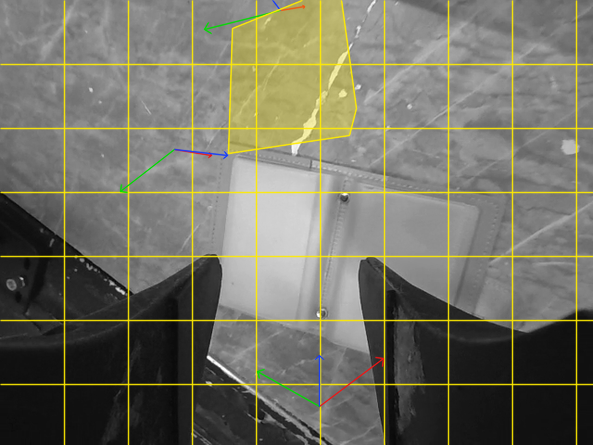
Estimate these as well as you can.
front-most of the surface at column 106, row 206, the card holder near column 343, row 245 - The card holder near column 343, row 245
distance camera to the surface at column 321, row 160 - 206mm
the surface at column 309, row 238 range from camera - 212mm
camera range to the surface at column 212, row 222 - 236mm
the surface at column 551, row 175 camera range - 172mm
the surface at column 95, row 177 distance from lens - 261mm
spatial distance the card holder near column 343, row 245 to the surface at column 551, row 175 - 108mm
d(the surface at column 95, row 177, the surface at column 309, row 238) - 166mm
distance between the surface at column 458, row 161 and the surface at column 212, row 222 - 150mm
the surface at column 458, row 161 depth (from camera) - 184mm
